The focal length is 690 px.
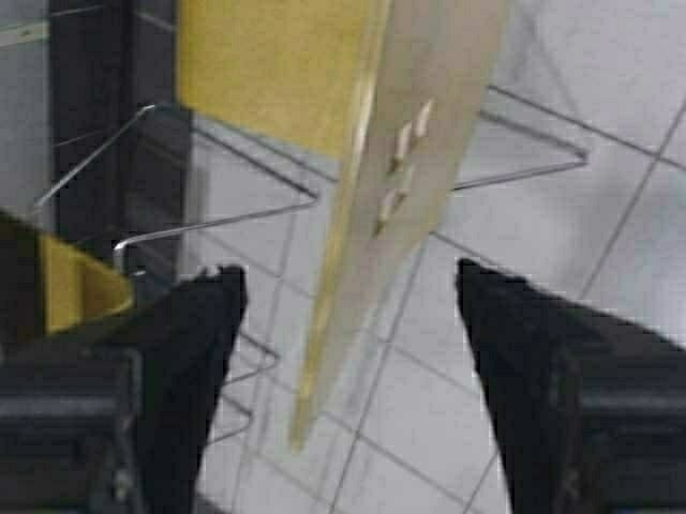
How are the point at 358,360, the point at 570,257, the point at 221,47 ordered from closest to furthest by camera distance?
the point at 221,47 → the point at 570,257 → the point at 358,360

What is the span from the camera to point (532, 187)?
3.497ft

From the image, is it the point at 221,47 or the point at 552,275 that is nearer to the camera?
the point at 221,47

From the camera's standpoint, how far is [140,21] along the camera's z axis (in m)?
1.347

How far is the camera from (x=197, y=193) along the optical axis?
1456 mm

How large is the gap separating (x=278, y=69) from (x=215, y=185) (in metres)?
0.736

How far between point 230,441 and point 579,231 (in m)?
1.103

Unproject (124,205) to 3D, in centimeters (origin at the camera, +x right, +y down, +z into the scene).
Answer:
(-57.1, -8.7, 159.4)

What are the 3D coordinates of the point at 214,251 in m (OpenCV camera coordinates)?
(-0.342, 0.019, 1.499)

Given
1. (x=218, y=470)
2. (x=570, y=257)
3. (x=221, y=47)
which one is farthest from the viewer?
(x=218, y=470)

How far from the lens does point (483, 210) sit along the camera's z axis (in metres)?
1.126

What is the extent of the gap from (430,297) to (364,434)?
0.413m

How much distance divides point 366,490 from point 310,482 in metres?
0.162

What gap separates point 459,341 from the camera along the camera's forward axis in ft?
4.141

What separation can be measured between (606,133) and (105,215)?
114.8cm

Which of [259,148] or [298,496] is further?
[298,496]

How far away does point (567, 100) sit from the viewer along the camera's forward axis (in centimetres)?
98.1

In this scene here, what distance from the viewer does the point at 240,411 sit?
1.684 meters

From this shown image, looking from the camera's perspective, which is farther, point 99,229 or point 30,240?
point 99,229

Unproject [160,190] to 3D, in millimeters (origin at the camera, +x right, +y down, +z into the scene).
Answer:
(-464, -115, 1511)

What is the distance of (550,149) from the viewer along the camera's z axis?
1024 mm

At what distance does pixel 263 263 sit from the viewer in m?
1.441

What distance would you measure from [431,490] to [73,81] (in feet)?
3.629
